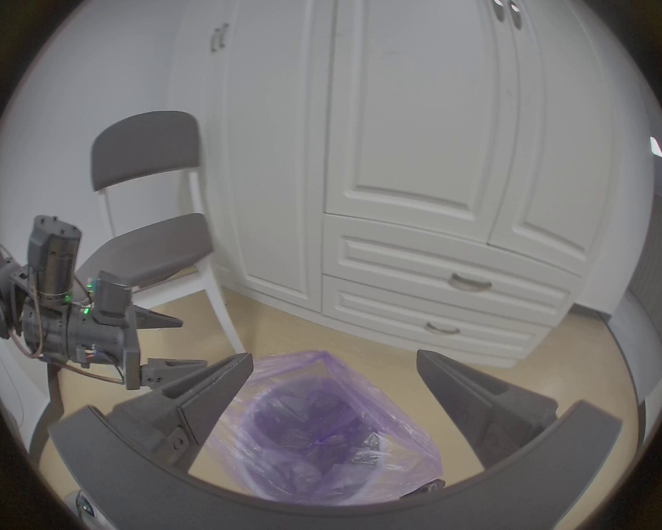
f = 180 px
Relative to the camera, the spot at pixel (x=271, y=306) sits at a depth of 29.9 inches.
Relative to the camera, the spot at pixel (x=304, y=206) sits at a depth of 17.9 inches.
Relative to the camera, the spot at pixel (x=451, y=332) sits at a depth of 18.2 inches.
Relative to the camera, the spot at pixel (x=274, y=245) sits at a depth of 22.1 inches.
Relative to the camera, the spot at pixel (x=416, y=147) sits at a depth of 11.8 inches.
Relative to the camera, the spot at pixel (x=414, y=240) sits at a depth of 15.2 inches.
